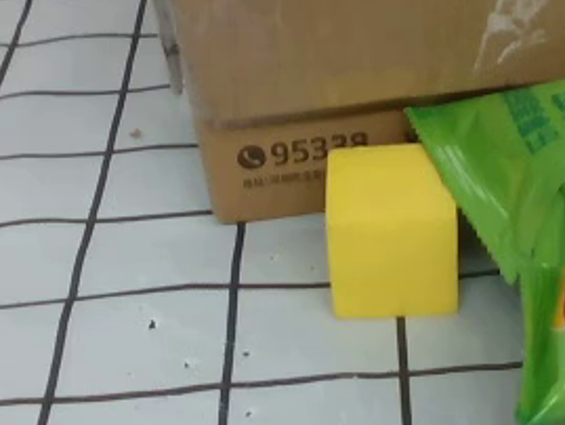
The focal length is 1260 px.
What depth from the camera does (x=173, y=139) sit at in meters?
0.452

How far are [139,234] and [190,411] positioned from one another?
0.276 feet

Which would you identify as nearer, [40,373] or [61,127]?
[40,373]

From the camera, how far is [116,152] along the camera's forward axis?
450mm

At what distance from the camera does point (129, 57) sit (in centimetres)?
50.3

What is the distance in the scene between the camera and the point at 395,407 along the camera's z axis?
33.4 cm

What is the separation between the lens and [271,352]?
0.357 meters

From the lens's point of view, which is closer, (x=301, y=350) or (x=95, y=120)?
(x=301, y=350)

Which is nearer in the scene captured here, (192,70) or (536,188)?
(536,188)

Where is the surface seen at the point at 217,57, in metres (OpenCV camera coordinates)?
(-0.018, -0.043, 0.361)

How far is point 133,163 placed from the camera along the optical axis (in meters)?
0.443

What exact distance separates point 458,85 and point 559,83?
0.100 ft

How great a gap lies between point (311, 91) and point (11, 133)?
144mm

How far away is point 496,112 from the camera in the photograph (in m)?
0.350

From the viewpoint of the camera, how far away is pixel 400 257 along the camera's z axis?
1.148ft

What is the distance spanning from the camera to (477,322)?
357mm

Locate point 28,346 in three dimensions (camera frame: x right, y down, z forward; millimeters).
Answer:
(-73, 39, 372)

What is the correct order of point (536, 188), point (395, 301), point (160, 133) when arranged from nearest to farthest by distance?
point (536, 188) < point (395, 301) < point (160, 133)

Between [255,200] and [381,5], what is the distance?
0.080 m

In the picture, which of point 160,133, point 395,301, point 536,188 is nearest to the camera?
point 536,188

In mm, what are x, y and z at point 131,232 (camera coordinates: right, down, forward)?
(-48, 7, 411)

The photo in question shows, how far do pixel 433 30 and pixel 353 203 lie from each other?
0.054m
